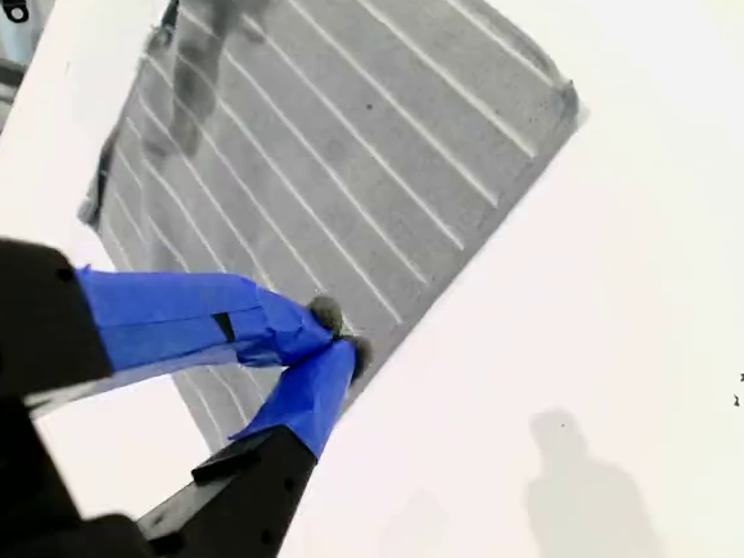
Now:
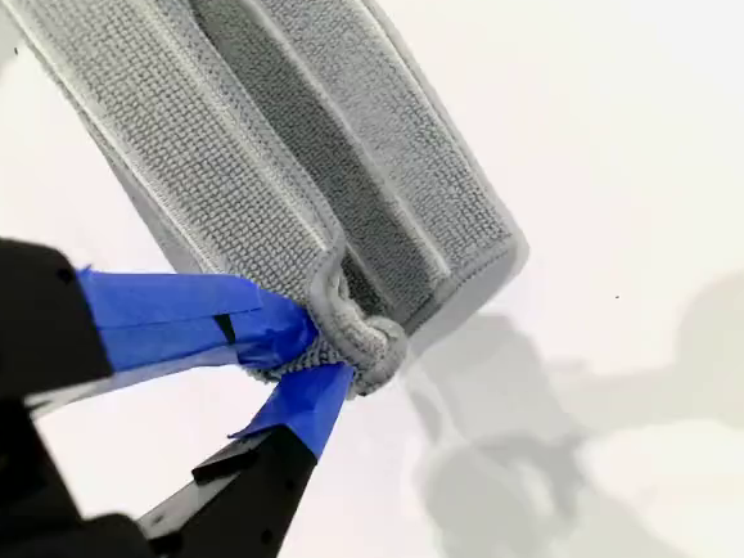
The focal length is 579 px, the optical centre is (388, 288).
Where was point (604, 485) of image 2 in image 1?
out of view
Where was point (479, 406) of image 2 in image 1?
[471, 544]
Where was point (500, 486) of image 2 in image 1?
out of view
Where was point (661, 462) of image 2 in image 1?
out of view
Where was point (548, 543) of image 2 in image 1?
out of view
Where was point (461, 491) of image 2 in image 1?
out of view
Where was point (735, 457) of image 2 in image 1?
out of view
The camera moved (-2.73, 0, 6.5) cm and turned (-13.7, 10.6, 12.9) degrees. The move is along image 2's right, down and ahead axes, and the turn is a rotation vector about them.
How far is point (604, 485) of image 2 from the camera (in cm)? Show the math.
Match in image 1: out of view, so can't triangulate
Depth ≈ 18.5 cm
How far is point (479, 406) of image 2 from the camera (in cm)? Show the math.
Match in image 1: (471, 544)
Lens distortion: small
Corrected for the turn = (471, 544) rotated by (13.7, -10.6, -12.9) degrees = (397, 379)
Shift in x = 397 - 479 = -82 px
Pixels from centre = 397 - 388 = 9 px
Depth = (focal length × move right - pixels from centre × move ahead) / shift = (579 × (-2.73) - 9 × 6.5) / (-82) = (-1580.67 - 58.5) / (-82) = -1639.17 / (-82) = 20.0 cm
